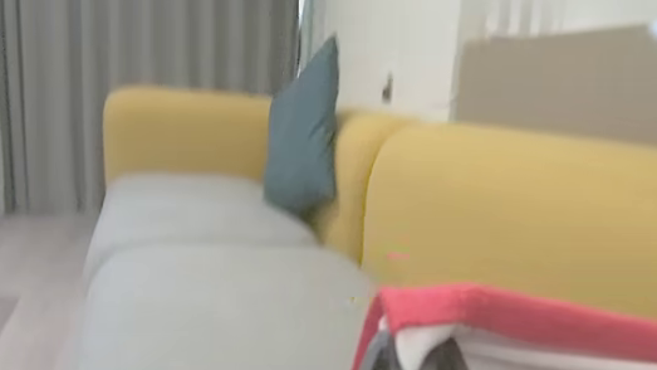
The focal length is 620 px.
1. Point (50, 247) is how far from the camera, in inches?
109.1 inches.
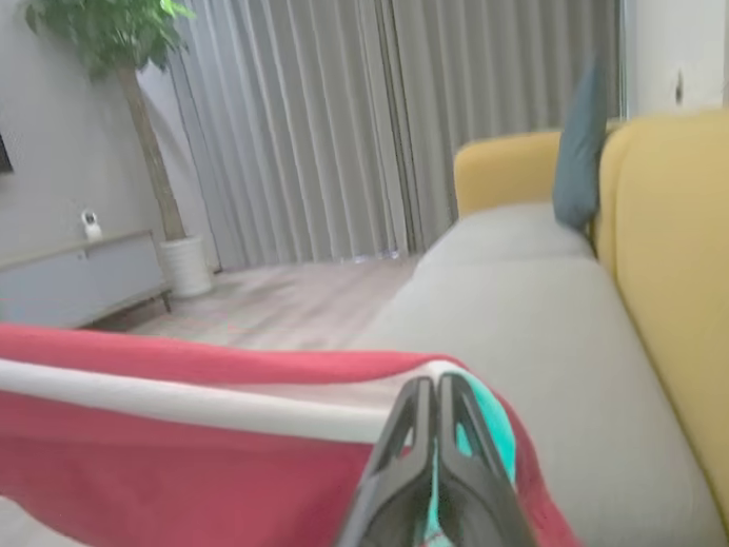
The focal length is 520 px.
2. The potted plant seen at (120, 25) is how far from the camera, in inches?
128.7 inches.
